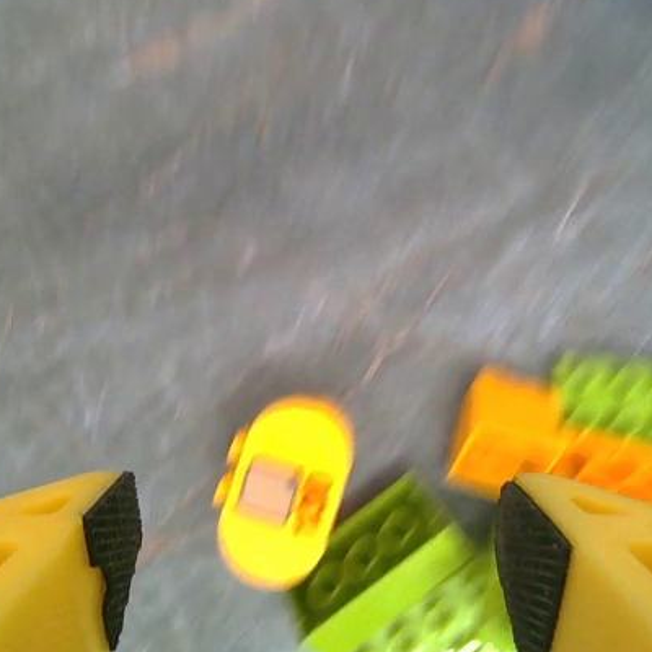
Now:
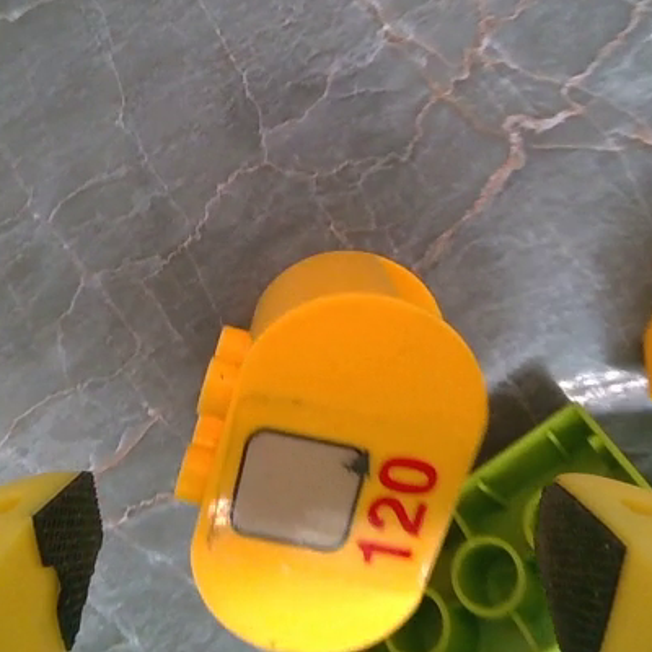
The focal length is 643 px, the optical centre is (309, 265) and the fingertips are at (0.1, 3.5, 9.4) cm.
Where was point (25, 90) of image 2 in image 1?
[168, 320]
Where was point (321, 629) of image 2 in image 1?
[277, 563]
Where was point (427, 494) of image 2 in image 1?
[328, 490]
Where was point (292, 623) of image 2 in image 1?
[264, 555]
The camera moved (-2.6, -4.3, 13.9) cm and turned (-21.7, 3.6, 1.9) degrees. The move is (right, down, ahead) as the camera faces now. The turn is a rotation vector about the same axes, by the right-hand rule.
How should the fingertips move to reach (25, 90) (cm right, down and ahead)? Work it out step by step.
Same point in image 1: (168, 320)
Lens distortion: small
Without the rotation = (168, 320) rotated by (21.7, -3.6, -1.9) degrees = (116, 75)
Parallax in x = 116 - 25 = 91 px
Pixels from centre = 116 - 309 = -193 px
Depth = (focal length * move right - pixels from centre * move ahead) / parallax = (643 * (-2.6) - (-193) * 13.9) / 91 = (-1671.8 - (-2682.7)) / 91 = 1010.9 / 91 = 11.1 cm
Right of the camera = (x - centre x) * depth / focal length = (25 - 309) * 11.1 / 643 = -4.9 cm
Down from the camera = (y - centre y) * depth / focal length = (90 - 265) * 11.1 / 643 = -3.0 cm
Offset = (right, down, depth) - fingertips = (-4.9, -3.0, 11.1) - (0.1, 3.5, 9.4) = (-5.0, -6.5, 1.7) cm
Between the fingers? no
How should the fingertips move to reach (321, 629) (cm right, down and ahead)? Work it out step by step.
Same point in image 1: (277, 563)
Lens distortion: small
Without the rotation = (277, 563) rotated by (21.7, -3.6, -1.9) degrees = (246, 303)
Parallax in y = 303 - 629 = -326 px
Pixels from centre = 303 - 265 = 38 px
Depth = (focal length * move down - pixels from centre * move ahead) / parallax = (643 * (-4.3) - 38 * 13.9) / (-326) = (-2764.9 - 528.2) / (-326) = -3293.1 / (-326) = 10.1 cm
Right of the camera = (x - centre x) * depth / focal length = (321 - 309) * 10.1 / 643 = 0.2 cm
Down from the camera = (y - centre y) * depth / focal length = (629 - 265) * 10.1 / 643 = 5.7 cm
Offset = (right, down, depth) - fingertips = (0.2, 5.7, 10.1) - (0.1, 3.5, 9.4) = (0.1, 2.2, 0.7) cm
Between the fingers? no
